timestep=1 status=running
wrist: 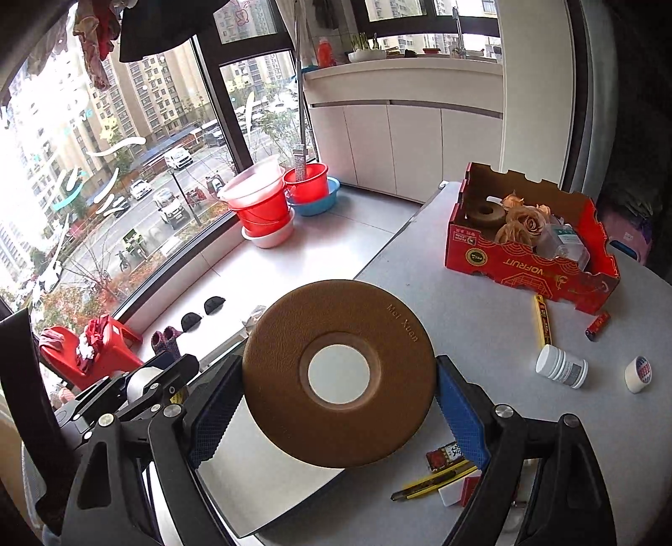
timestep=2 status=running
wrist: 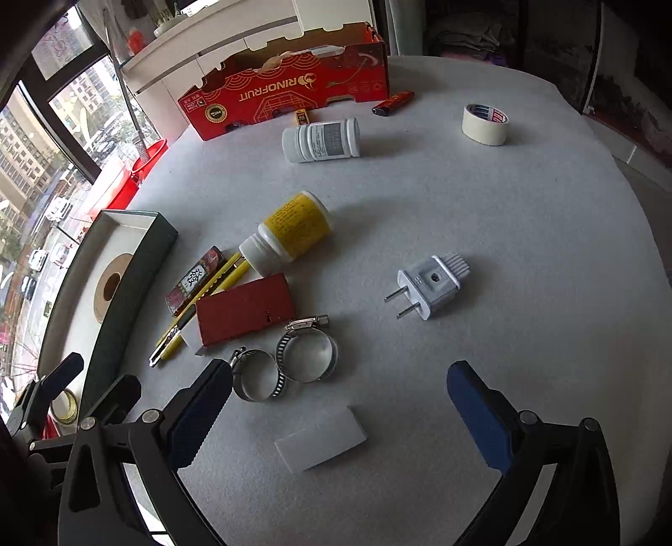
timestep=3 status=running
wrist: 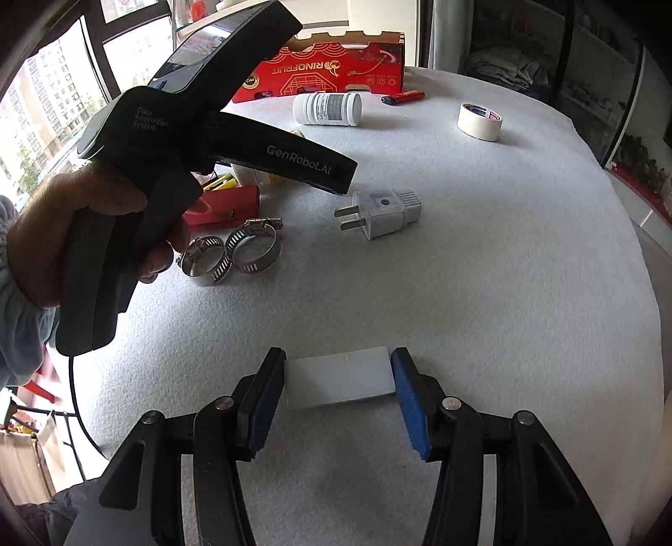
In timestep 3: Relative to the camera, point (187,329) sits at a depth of 14.3 centimetres.
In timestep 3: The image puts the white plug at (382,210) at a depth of 15.4 centimetres.
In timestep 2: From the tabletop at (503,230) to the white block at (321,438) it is 19.3 centimetres.
